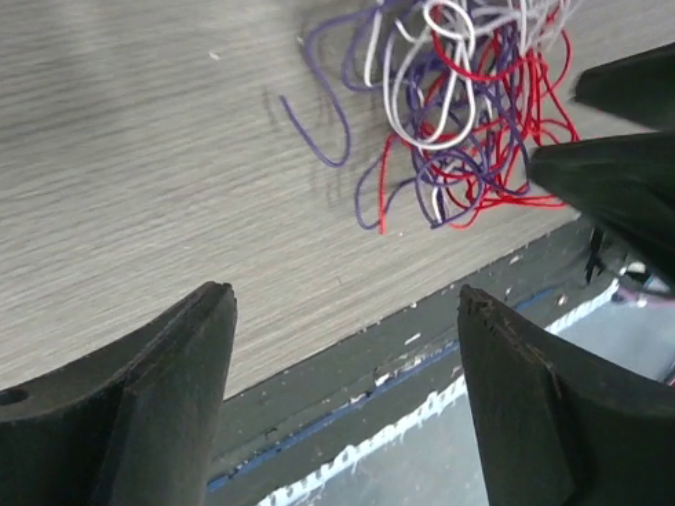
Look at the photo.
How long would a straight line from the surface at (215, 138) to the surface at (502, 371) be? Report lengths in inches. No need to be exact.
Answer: Roughly 6in.
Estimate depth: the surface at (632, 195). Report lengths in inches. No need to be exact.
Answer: Roughly 7in.
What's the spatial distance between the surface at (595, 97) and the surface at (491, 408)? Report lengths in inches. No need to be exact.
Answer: Roughly 6in.
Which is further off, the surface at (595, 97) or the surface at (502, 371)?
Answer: The surface at (595, 97).
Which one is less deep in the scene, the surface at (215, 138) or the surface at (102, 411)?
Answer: The surface at (102, 411).
